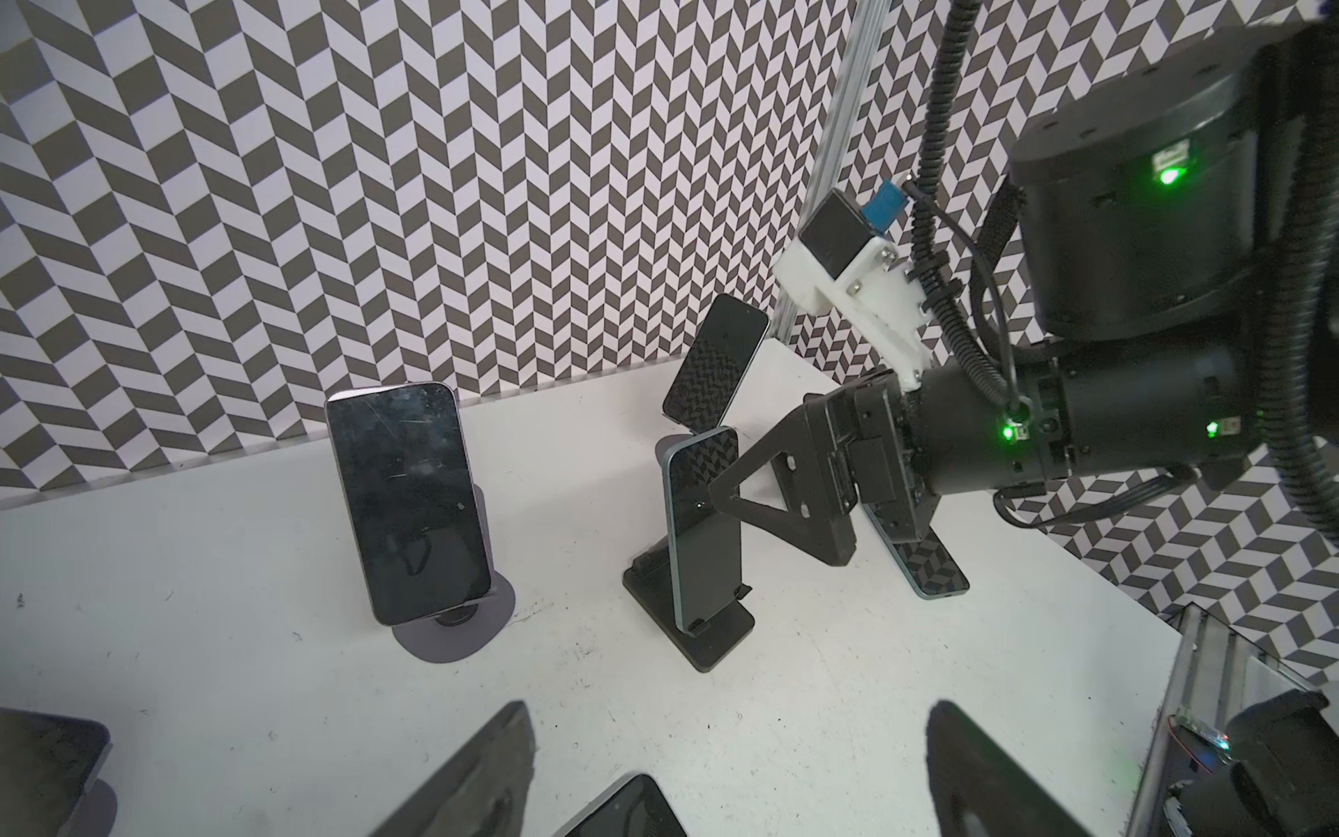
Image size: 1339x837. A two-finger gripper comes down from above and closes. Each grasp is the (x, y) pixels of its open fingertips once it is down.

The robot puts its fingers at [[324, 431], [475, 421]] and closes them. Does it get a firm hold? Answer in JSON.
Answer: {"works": true}

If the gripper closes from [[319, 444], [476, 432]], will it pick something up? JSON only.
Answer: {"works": true}

